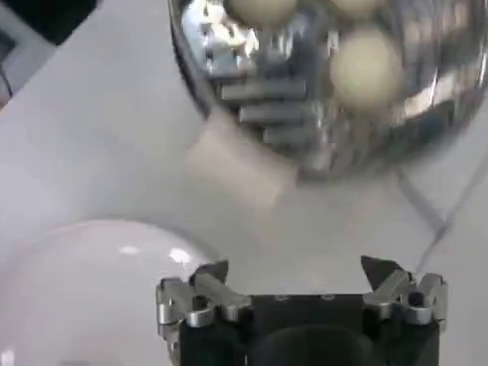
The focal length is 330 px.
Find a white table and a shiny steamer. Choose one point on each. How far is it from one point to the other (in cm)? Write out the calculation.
White table: pixel (80, 148), depth ≈ 41.2 cm
Shiny steamer: pixel (349, 118), depth ≈ 33.2 cm
Offset in the image plane ≈ 32.7 cm
Depth offset = 41.2 - 33.2 = 8.0 cm
Straight-line distance = √(offset in the image plane² + depth offset²) = √(32.7² + 8.0²) = 33.7 cm
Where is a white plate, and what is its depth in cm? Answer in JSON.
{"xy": [70, 269], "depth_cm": 39.8}
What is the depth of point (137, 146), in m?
0.43
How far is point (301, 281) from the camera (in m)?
0.47
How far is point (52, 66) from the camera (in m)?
0.41
